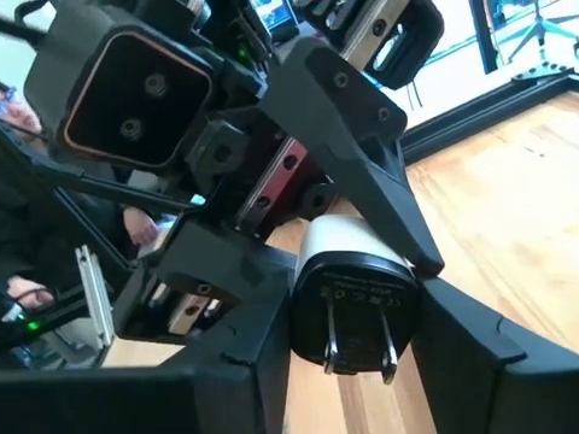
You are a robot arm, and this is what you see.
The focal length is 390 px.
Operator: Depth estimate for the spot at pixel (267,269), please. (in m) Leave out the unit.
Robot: 0.129
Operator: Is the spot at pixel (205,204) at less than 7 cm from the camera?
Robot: no
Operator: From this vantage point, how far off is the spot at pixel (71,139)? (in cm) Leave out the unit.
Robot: 12.6
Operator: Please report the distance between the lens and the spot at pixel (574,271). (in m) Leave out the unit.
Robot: 0.299
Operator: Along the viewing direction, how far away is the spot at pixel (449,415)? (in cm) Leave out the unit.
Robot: 7.5
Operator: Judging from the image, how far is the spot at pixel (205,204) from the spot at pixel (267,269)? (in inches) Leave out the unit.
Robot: 1.7
